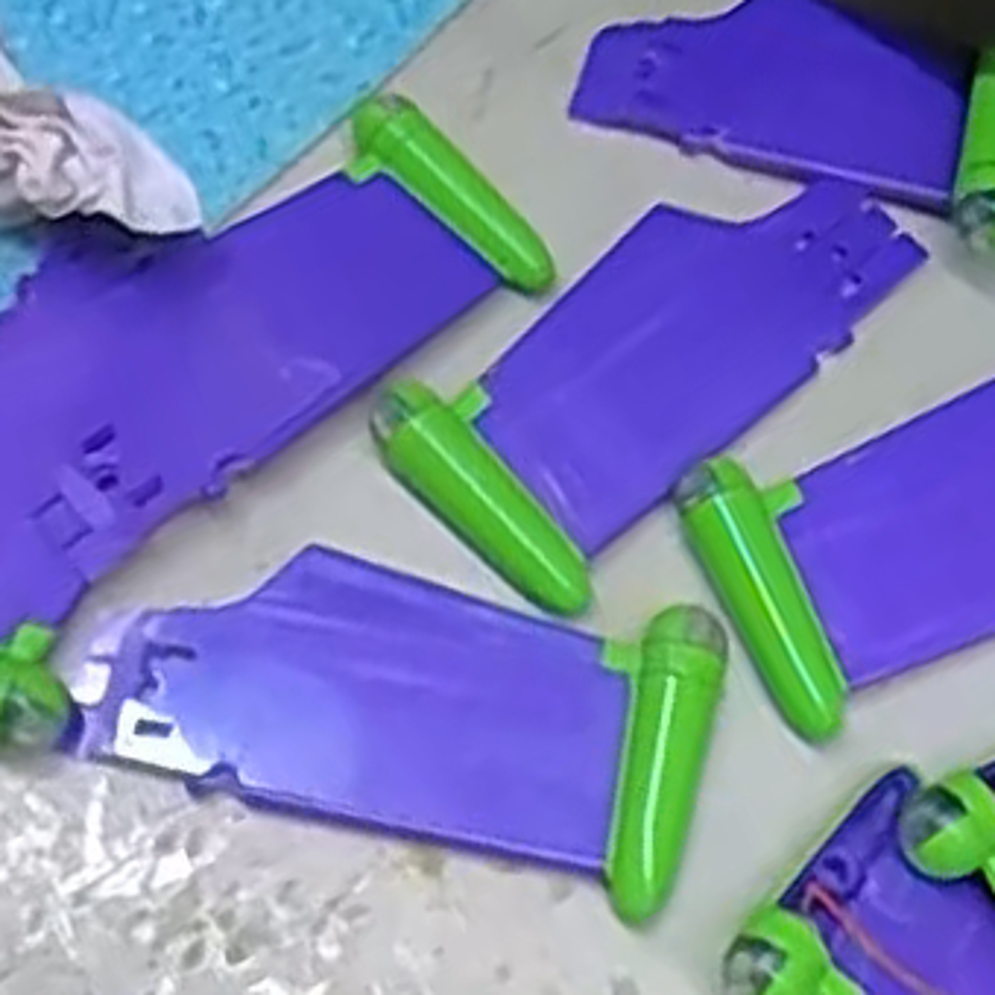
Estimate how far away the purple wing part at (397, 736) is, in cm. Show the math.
Edge pixels: (98, 638), (693, 822)
Physical size ≈ 9.0 cm
Apparent size = √((693 - 98)² + (822 - 638)²) = 623 px
Focal length ≈ 1810 px
Depth = focal length × physical size / apparent size = 1810 × 9.0 / 623 = 26.1 cm
